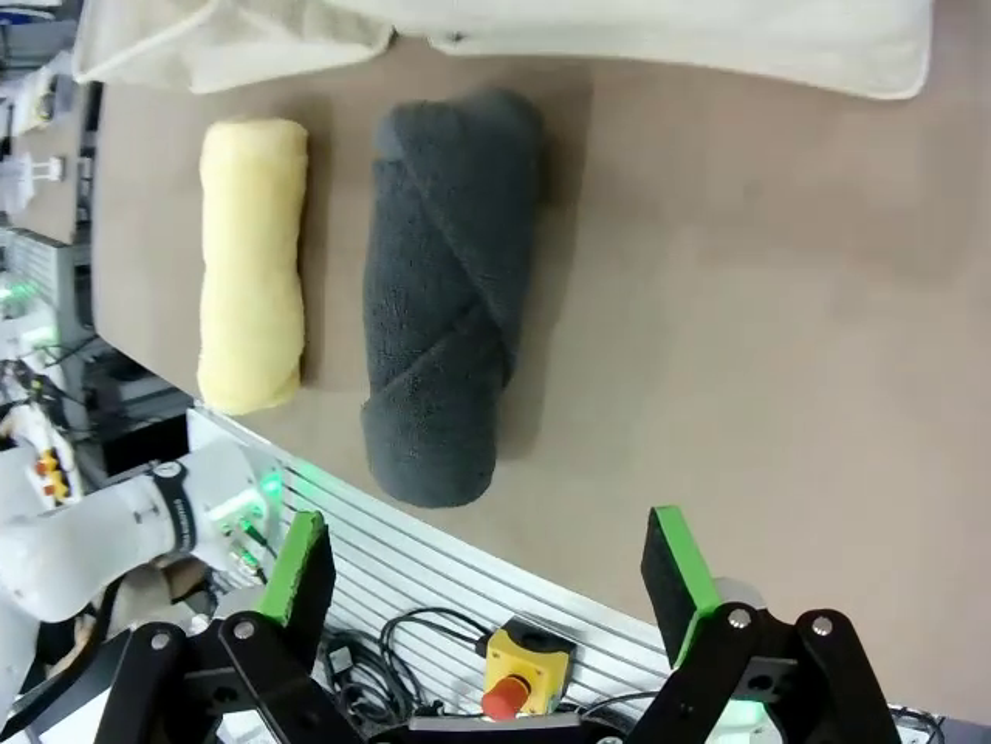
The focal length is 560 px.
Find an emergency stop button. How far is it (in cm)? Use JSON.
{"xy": [516, 684], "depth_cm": 49.5}
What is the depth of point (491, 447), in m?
0.310
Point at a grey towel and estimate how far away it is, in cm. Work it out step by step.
Position in the image: (446, 293)
Edge pixels: (364, 289), (524, 303)
Span in pixels = sqrt((524 - 364)^2 + (303 - 289)^2) = 161 px
Physical span ≈ 8.1 cm
Depth = focal length * physical span / span in pixels = 560 * 8.1 / 161 = 28.2 cm
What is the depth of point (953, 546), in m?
0.217
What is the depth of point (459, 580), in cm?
59.7
